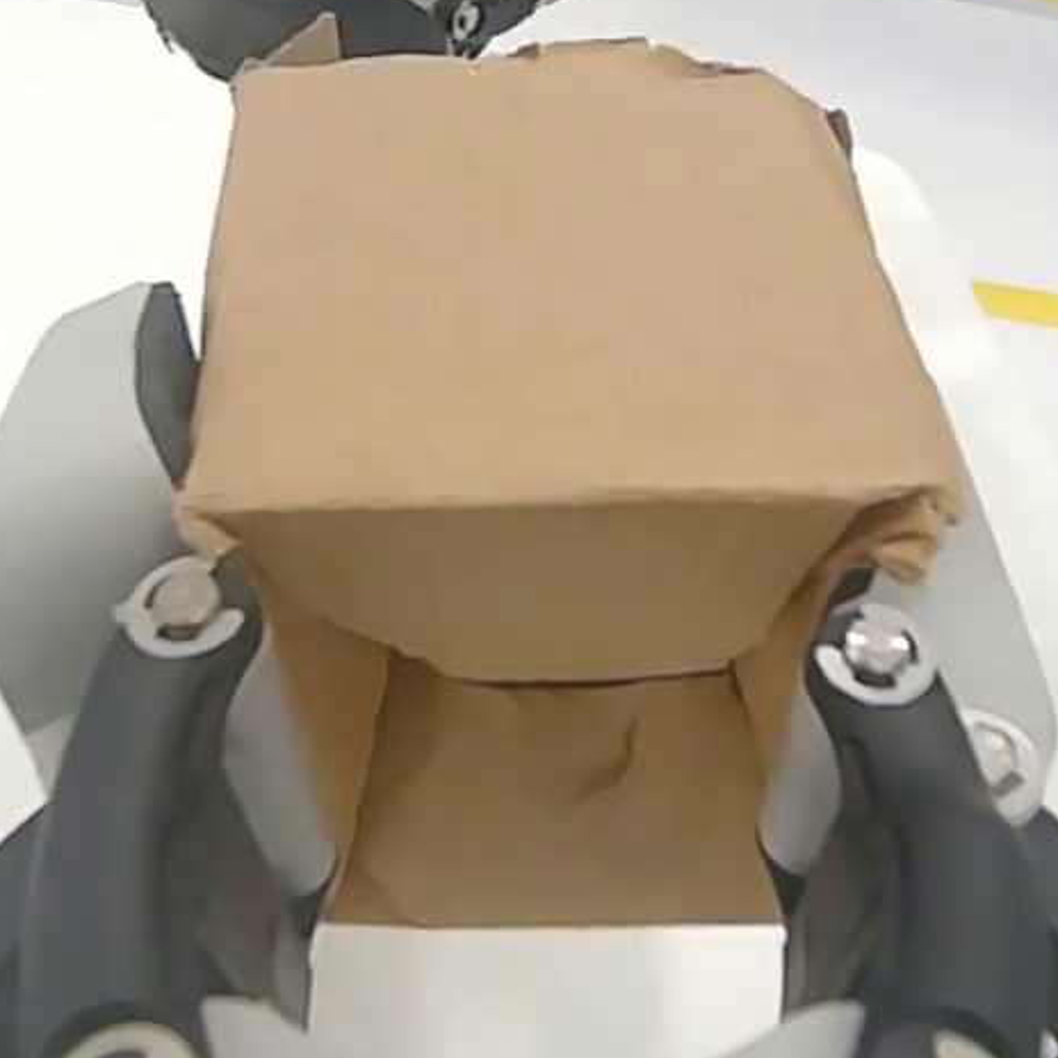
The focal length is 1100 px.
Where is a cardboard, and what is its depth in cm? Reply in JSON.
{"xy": [564, 404], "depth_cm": 10.3}
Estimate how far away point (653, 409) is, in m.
0.102
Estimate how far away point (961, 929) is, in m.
0.069
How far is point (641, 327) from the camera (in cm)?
10.9
